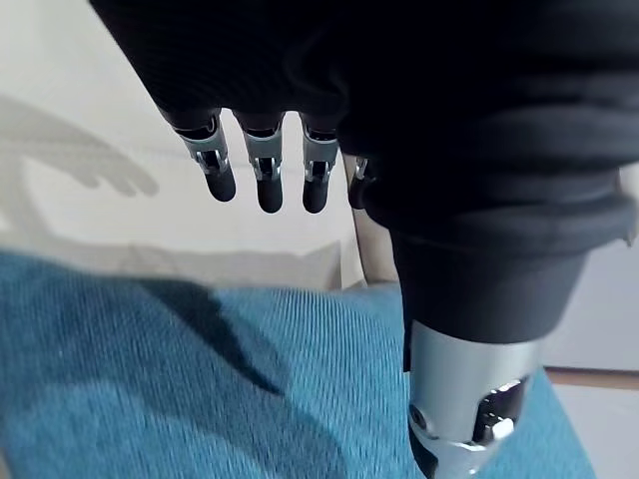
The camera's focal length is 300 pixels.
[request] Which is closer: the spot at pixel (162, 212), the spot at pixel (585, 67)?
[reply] The spot at pixel (585, 67)
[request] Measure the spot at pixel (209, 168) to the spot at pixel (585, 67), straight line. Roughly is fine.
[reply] 14 cm
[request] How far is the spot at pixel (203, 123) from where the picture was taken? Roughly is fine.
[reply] 11 cm
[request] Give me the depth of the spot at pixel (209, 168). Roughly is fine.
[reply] 15 cm
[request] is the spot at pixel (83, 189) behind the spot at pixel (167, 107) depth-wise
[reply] Yes
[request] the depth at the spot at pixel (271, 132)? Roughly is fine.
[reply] 13 cm
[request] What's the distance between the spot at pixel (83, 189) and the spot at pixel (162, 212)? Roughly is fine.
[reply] 5 cm
